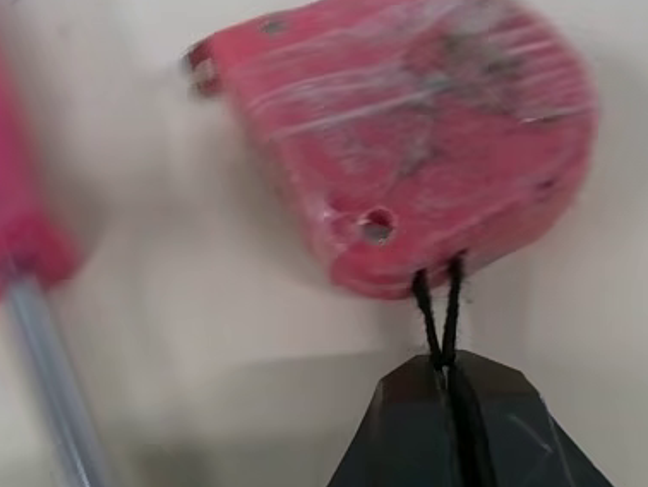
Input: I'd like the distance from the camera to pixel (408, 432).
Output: 71mm
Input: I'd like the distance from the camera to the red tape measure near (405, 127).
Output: 102mm
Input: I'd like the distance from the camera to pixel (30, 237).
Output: 111mm
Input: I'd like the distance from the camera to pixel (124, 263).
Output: 123mm
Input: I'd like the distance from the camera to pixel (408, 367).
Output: 91mm
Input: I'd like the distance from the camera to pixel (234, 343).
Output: 115mm
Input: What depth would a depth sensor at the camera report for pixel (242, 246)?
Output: 125mm
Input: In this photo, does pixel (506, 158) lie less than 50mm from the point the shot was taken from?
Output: nope
